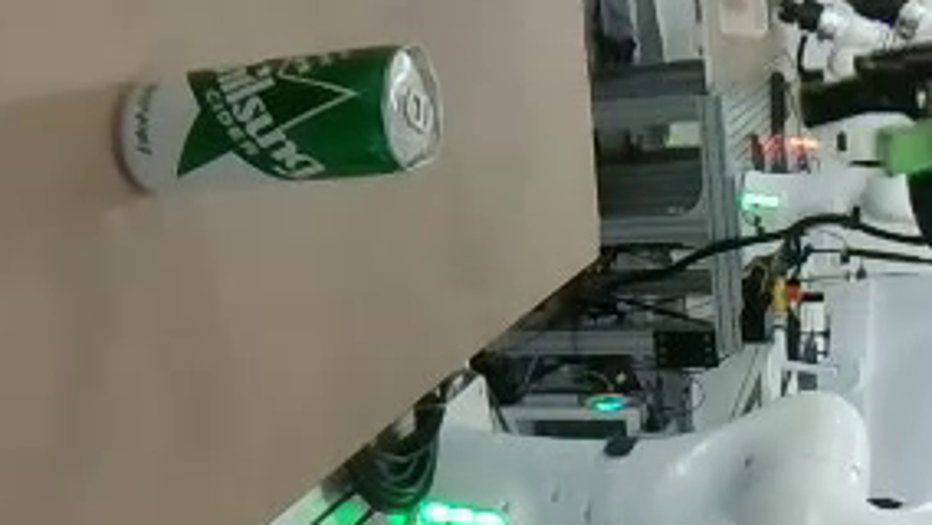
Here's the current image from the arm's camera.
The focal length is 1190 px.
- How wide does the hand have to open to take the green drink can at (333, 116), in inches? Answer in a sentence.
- From the image, the width of the green drink can at (333, 116) is estimated at 2.0 inches.
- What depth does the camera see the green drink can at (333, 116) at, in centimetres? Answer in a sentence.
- The distance from the camera to the green drink can at (333, 116) is 45.1 centimetres.
